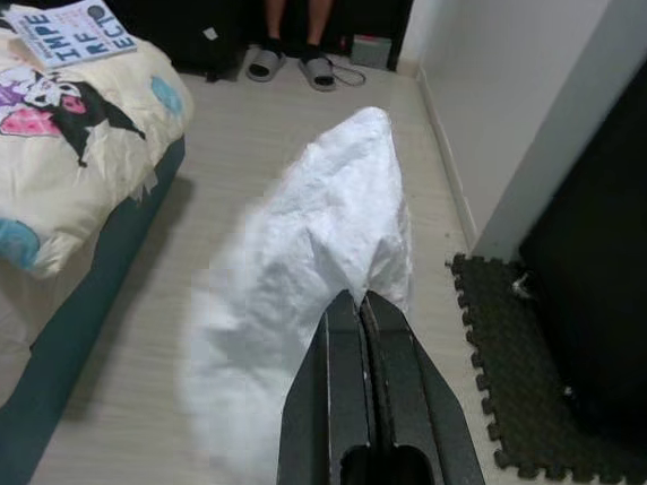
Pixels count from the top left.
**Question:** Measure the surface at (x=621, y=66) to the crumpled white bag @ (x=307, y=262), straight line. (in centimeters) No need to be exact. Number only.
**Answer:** 103

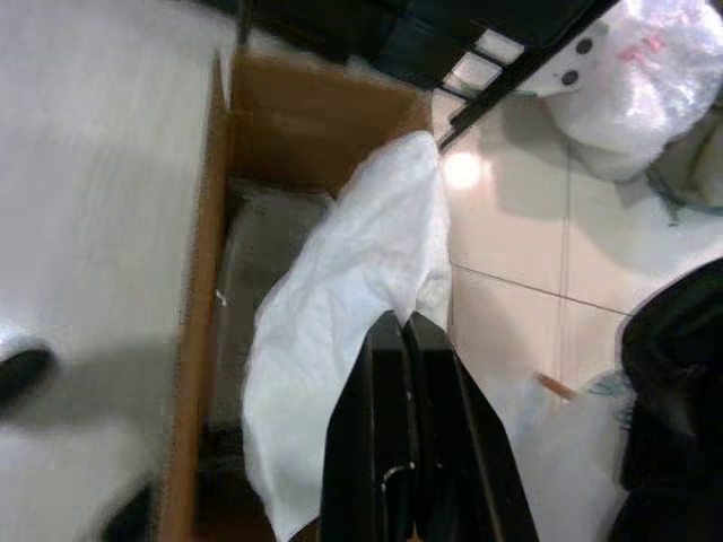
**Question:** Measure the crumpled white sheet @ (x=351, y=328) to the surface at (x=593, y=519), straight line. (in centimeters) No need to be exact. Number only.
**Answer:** 45

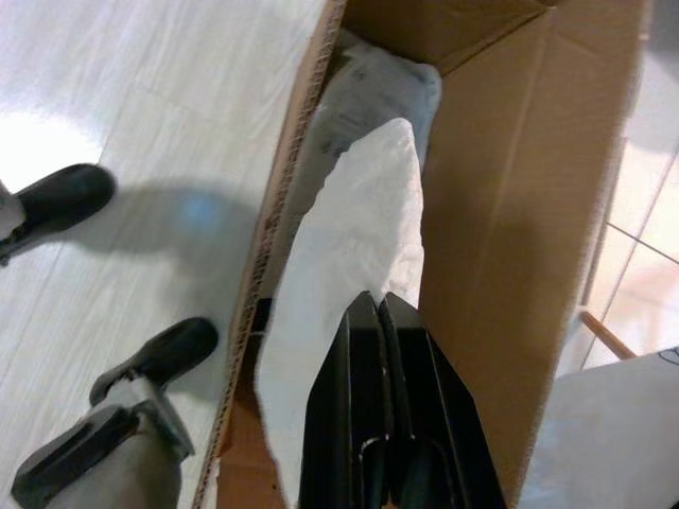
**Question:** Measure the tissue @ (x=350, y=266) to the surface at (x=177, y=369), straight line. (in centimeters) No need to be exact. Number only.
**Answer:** 52

